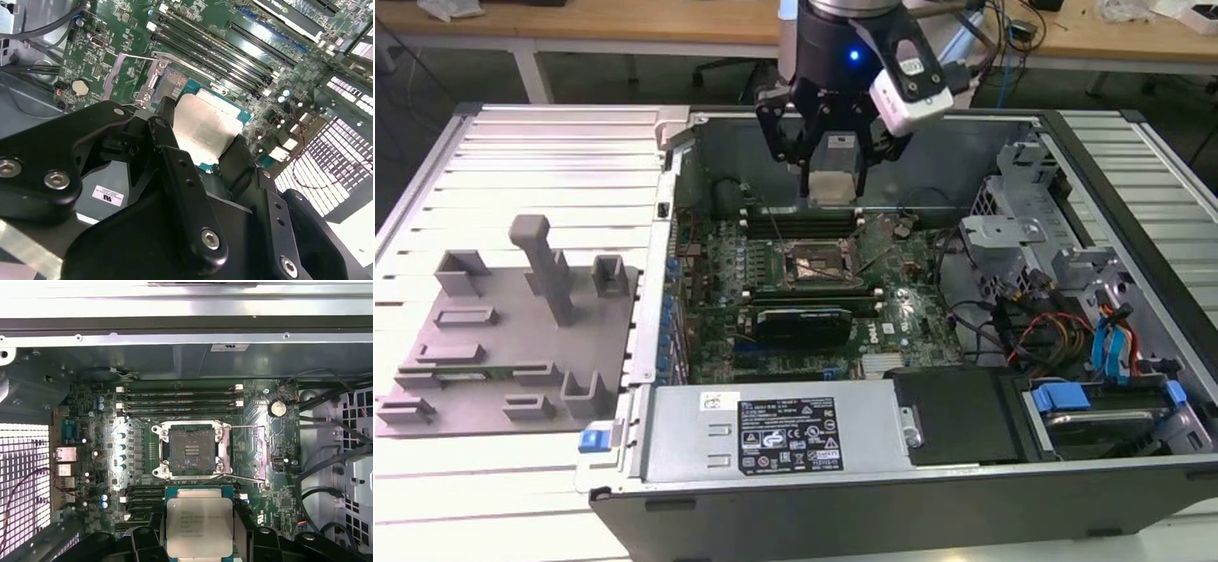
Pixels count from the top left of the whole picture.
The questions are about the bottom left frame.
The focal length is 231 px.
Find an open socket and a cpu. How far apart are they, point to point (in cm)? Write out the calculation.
Open socket: pixel (192, 451), depth ≈ 29.8 cm
Cpu: pixel (199, 526), depth ≈ 14.3 cm
Difference across the image ≈ 2.9 cm
Depth difference = 29.8 - 14.3 = 15.5 cm
Straight-line distance = √(difference across the image² + depth difference²) = √(2.9² + 15.5²) = 15.8 cm
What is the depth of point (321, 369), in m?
0.258
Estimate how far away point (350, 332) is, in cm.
15.6
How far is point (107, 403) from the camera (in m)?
0.299
